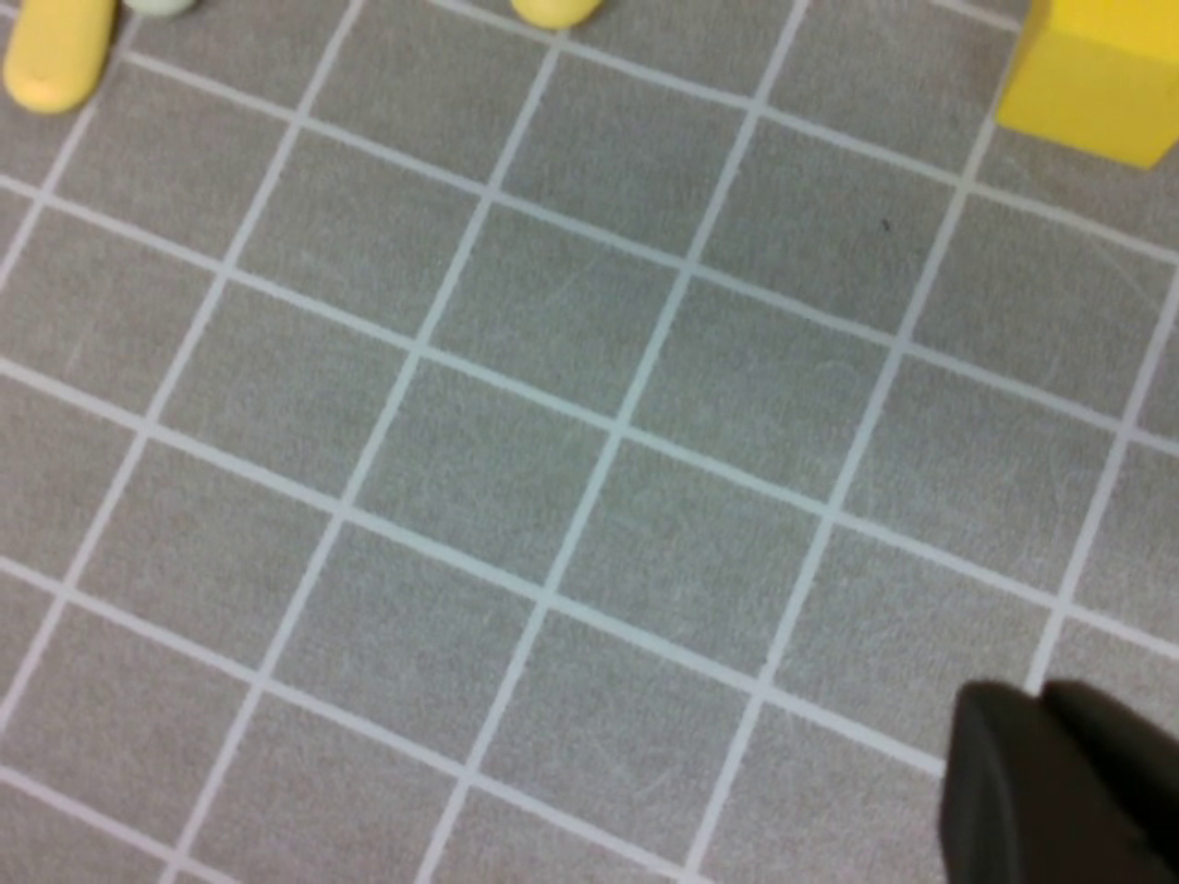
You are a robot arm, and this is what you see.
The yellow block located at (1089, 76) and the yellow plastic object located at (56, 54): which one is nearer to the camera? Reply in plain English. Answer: Between the yellow plastic object located at (56, 54) and the yellow block located at (1089, 76), the nearer to the camera turns out to be the yellow block.
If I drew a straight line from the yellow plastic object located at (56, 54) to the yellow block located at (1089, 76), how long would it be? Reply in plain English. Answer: Taking depth into account, the yellow plastic object located at (56, 54) and the yellow block located at (1089, 76) are 8.6 inches apart.
